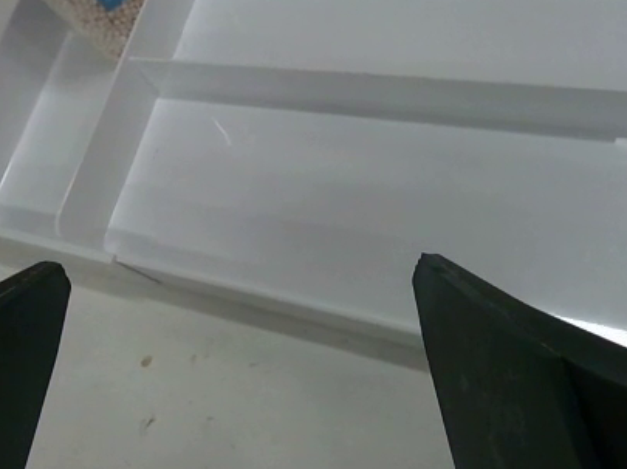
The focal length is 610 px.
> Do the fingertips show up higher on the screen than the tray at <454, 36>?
no
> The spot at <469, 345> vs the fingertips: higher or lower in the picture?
lower
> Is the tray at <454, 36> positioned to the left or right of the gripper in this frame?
right
